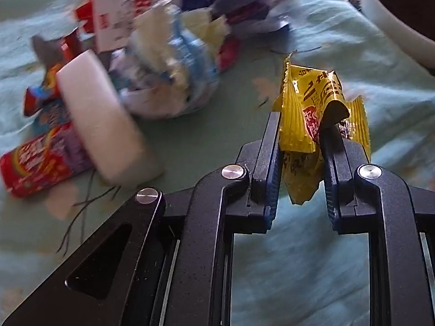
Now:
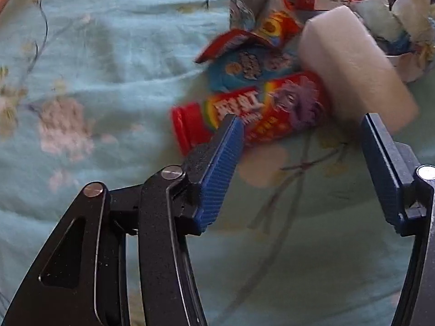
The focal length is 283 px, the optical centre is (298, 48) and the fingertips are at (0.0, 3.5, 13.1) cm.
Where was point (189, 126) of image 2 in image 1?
[5, 172]
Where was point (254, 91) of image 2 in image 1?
[41, 138]
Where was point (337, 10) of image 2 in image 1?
[79, 56]
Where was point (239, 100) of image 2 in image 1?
[31, 147]
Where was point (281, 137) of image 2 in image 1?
[68, 176]
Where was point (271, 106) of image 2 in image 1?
[48, 151]
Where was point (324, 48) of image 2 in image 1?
[64, 97]
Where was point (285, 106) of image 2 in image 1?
[57, 150]
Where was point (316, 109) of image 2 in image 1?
[83, 151]
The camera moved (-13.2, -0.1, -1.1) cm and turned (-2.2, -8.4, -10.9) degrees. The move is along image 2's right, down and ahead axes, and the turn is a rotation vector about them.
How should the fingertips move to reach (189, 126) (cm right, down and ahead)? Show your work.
Same point in image 1: (5, 172)
Lens distortion: too large to triangulate
Estimated depth ≈ 13.6 cm
Right of the camera ≈ -5.7 cm
Down from the camera ≈ 4.1 cm
Offset = (right, down, depth) − fingertips = (-5.7, 4.1, 13.6) − (0.0, 3.5, 13.1) = (-5.7, 0.6, 0.5) cm
Would the fingertips close on that exact spot? no
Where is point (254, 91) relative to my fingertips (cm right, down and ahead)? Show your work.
Same point in image 1: (41, 138)
Lens distortion: too large to triangulate
Estimated depth ≈ 15.6 cm
Right of the camera = (x − centre x) × depth ÷ focal length = (254 − 298) × 15.6 ÷ 283 = -2.4 cm
Down from the camera = (y − centre y) × depth ÷ focal length = (91 − 48) × 15.6 ÷ 283 = 2.4 cm
Offset = (right, down, depth) − fingertips = (-2.4, 2.4, 15.6) − (0.0, 3.5, 13.1) = (-2.4, -1.1, 2.5) cm
Would the fingertips close on that exact spot? no
